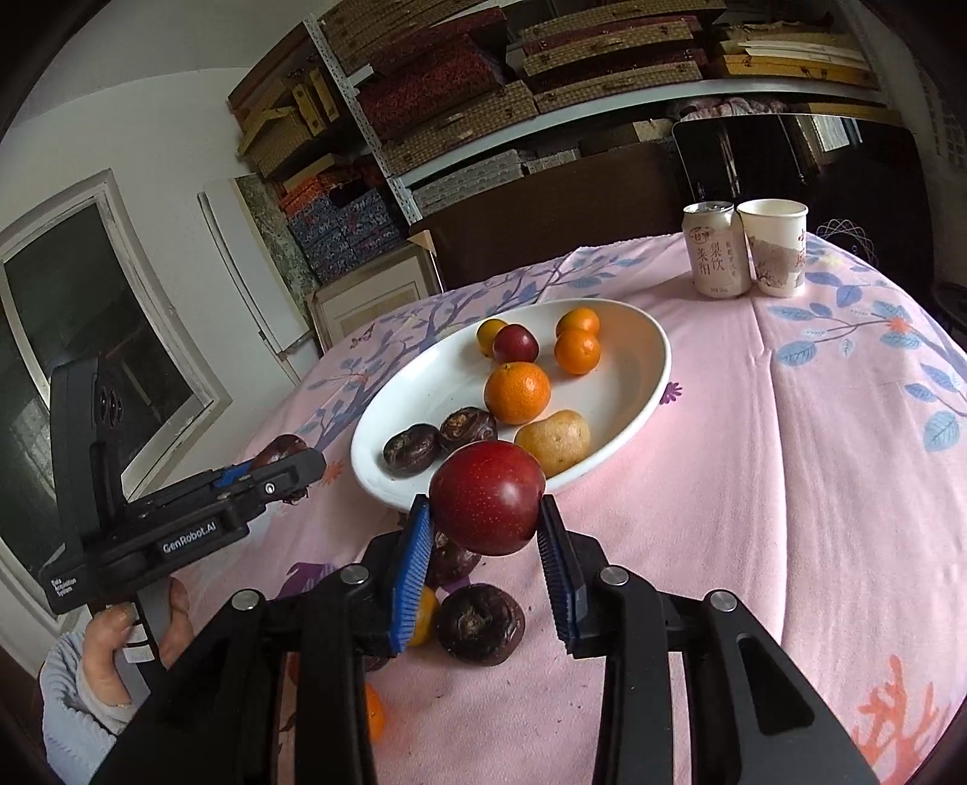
1. Treating the image as a 2D array with row 0 at the bottom, is the drink can at x=710, y=224 in a lower-numbered row than the red fruit at x=488, y=489?
a) no b) yes
a
2. Suppose a lens blur is added that grows stronger with distance from the camera. Which of the red fruit at x=488, y=489 or the paper cup at x=773, y=224 would be less blurred?
a) the red fruit b) the paper cup
a
3. If the arm drove the camera straight at either of the red fruit at x=488, y=489 or the paper cup at x=773, y=224 at the same speed, which would leave more time to stop before impact?
a) the paper cup b) the red fruit
a
4. If a wiper moved leftward across the whole photo, which would it pass later, the paper cup at x=773, y=224 or the red fruit at x=488, y=489?
a) the red fruit b) the paper cup
a
5. A horizontal line sweeps down the photo from the top edge. Which of the red fruit at x=488, y=489 or the drink can at x=710, y=224 does it touch first?
a) the drink can b) the red fruit
a
